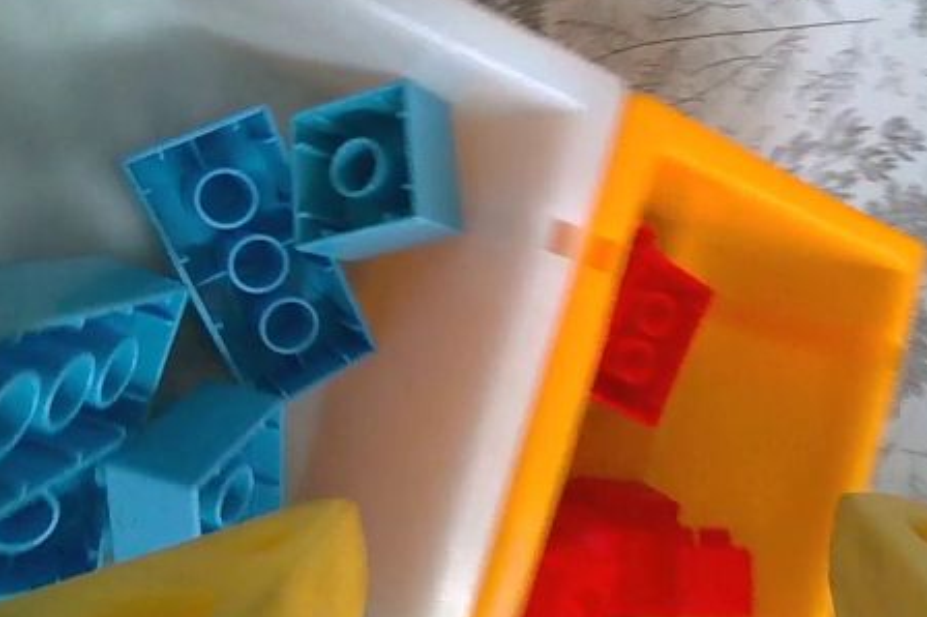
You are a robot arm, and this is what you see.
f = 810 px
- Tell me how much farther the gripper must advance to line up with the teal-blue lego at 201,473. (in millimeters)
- Approx. 47 millimeters.
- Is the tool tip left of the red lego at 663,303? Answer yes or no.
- Yes.
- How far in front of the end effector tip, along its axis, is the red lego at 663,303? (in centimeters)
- Approx. 15 centimeters.
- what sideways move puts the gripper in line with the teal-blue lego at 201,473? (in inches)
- Left by 3 inches.
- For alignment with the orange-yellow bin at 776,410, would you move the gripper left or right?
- Right.
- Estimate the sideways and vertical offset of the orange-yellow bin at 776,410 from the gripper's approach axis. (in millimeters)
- Right by 56 millimeters / down by 82 millimeters.
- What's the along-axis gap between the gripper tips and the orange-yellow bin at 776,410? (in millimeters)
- Approx. 128 millimeters.
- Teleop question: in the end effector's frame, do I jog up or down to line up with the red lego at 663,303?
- Down.
